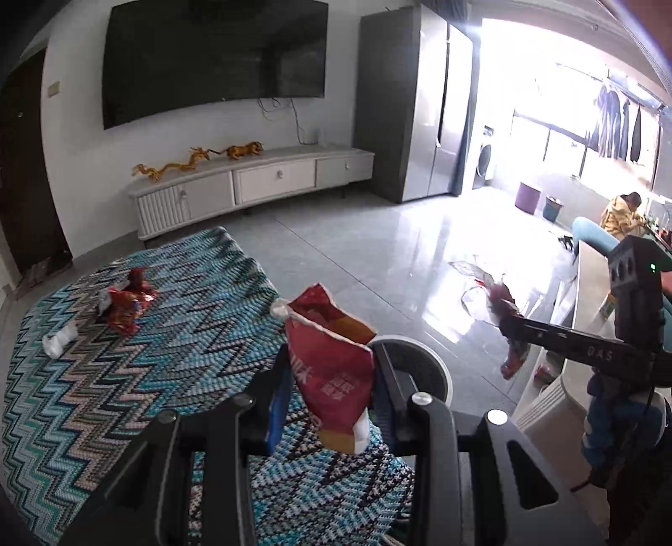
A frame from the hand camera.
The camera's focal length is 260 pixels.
**Estimate the distance between the camera and the long white cabinet at <252, 185>. I need it in feet.**
Approximately 4.9 ft

**Tell me the distance between the camera and the crumpled red wrapper at <126, 303>. I need it in feet.**
Approximately 0.9 ft

**What distance separates the floor at <377, 261> from the camera? I need it in feet.**
Approximately 4.4 ft

**What is the depth value of point <400, 359>? I need it in feet.**
Approximately 1.9 ft

**Give an estimate of the distance between point <222, 177> and the floor at <377, 261>. I need it in feet.**
Approximately 3.4 ft

**how far away is the red snack bag at <332, 370> from the camera in this shot
I need it in feet.**
Approximately 0.3 ft

**What's the depth to the zigzag rug at <126, 399>? I need it in feet.**
Approximately 0.7 ft

**How far is point <443, 126> from where the picture was taken? I need it in feet.**
Approximately 5.9 ft

